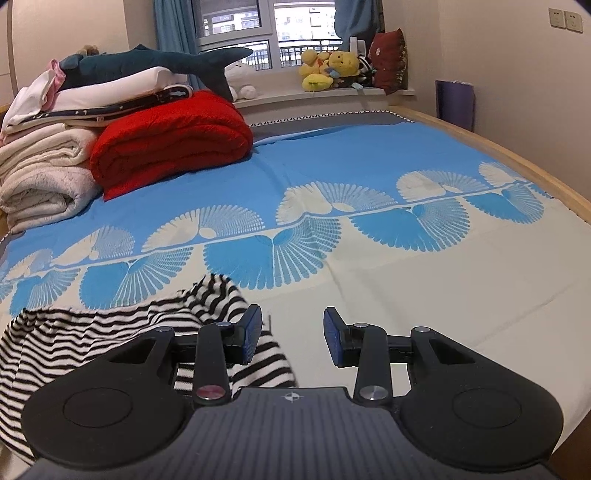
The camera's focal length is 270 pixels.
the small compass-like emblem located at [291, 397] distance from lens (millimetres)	56
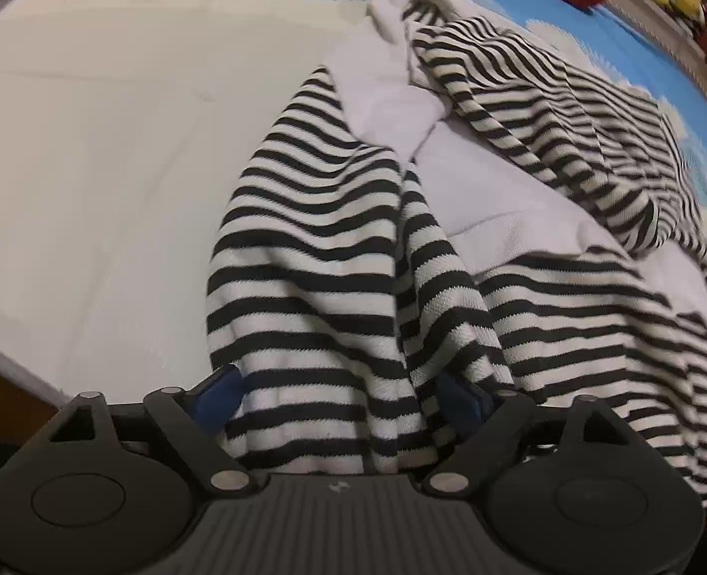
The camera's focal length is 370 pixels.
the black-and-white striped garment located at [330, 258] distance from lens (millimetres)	158
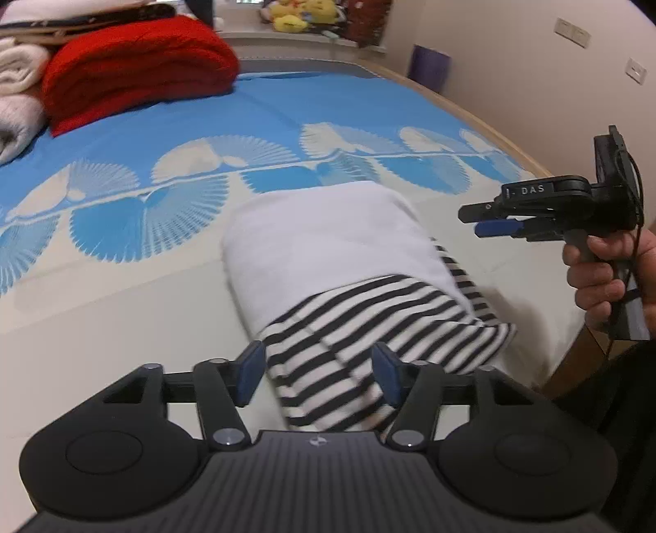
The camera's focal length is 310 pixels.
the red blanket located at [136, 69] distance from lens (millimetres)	529
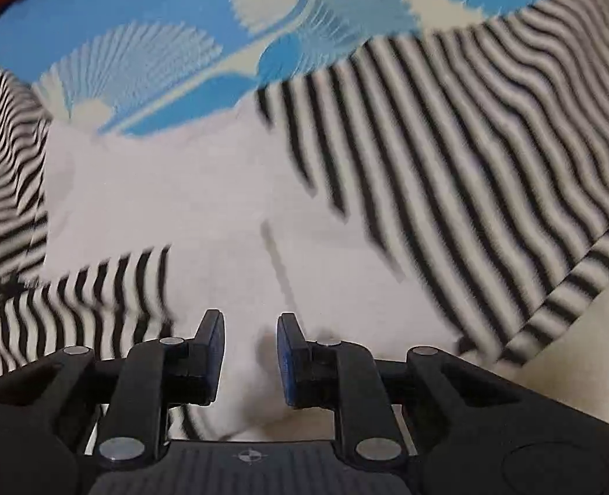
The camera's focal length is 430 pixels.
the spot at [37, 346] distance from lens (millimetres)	239
